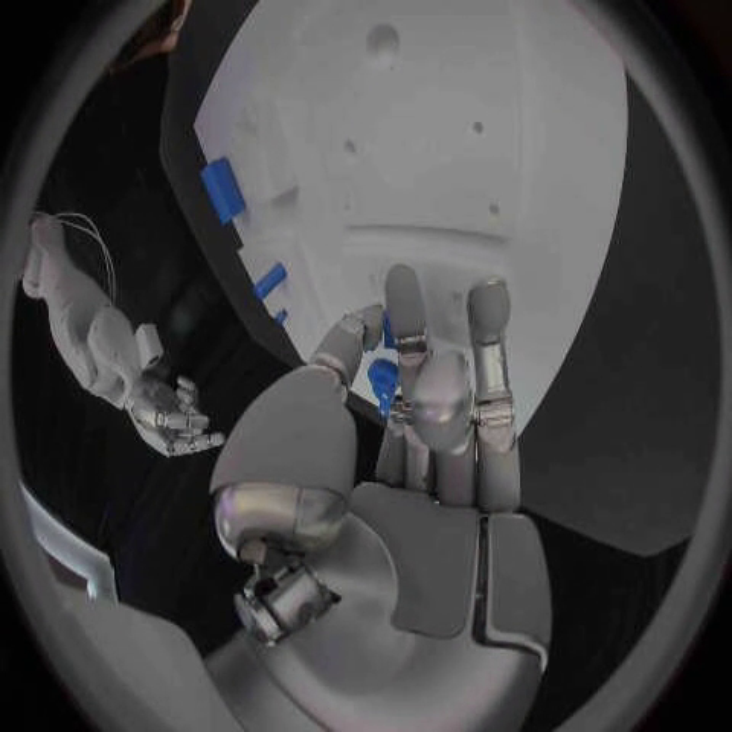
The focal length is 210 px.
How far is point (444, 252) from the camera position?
107 millimetres

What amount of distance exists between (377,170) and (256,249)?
0.186 metres

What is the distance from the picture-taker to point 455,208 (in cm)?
8.7

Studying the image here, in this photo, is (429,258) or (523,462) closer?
(429,258)

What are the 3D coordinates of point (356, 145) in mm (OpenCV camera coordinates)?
(-8, -101, 93)

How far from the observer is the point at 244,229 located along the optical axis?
21.1 cm

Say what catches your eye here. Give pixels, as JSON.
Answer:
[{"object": "board", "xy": [458, 138]}]

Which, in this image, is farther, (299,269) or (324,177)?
(299,269)

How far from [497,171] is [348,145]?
0.270ft

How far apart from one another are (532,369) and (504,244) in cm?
7.4

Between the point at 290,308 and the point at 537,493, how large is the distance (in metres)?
0.372

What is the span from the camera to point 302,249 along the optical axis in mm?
175

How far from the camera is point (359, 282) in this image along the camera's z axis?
0.159 metres

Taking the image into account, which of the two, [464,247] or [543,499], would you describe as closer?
[464,247]

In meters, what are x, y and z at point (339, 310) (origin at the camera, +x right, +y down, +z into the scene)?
(-0.030, -0.044, 0.199)

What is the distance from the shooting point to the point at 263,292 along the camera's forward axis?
0.187 meters

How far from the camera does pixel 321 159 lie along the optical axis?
11.0 cm

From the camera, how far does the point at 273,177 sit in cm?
12.1
